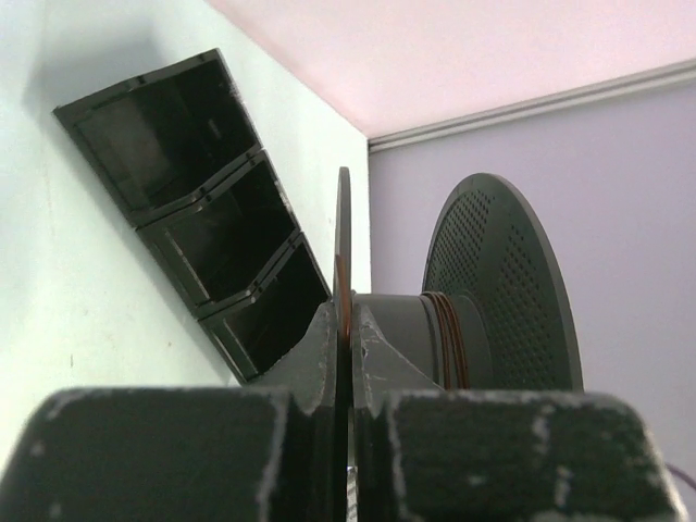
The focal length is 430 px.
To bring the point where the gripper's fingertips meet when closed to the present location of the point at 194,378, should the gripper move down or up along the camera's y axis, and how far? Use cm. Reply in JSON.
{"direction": "down", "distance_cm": 11.8}

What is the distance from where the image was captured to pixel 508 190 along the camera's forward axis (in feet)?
0.54

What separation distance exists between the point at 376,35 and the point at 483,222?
59.1 cm

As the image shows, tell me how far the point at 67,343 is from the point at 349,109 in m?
0.69

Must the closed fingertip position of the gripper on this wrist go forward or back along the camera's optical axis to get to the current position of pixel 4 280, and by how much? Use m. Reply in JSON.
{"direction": "forward", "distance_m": 0.192}

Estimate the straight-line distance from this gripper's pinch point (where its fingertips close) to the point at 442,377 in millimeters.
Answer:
55

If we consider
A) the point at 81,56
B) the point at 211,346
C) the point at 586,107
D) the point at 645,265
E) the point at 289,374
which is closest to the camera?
the point at 289,374

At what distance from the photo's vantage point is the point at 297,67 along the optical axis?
0.74 meters

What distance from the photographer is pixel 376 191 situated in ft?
3.44

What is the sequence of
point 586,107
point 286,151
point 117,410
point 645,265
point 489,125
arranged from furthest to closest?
1. point 489,125
2. point 586,107
3. point 645,265
4. point 286,151
5. point 117,410

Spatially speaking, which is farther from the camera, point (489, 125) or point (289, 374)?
point (489, 125)

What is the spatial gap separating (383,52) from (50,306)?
0.61 m

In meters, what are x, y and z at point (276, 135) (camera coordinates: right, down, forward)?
(-0.121, -0.208, 0.686)

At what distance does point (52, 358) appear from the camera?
1.204ft

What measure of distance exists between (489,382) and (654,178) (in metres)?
0.82

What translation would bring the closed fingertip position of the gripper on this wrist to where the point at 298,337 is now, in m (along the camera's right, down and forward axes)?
(-0.070, 0.081, 0.425)

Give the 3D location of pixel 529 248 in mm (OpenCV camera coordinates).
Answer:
(62, -5, 147)

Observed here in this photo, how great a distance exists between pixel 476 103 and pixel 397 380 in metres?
0.91

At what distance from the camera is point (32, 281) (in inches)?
14.08

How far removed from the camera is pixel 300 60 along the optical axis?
72.0cm

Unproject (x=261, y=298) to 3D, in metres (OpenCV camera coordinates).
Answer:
(-0.131, 0.050, 0.616)

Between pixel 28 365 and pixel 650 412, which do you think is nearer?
pixel 28 365

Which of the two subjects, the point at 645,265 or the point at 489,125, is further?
the point at 489,125

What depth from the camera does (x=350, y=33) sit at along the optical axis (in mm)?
657

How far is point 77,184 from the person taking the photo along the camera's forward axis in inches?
15.69

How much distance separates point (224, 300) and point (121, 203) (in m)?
0.14

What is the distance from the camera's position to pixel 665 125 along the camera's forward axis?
2.563 ft
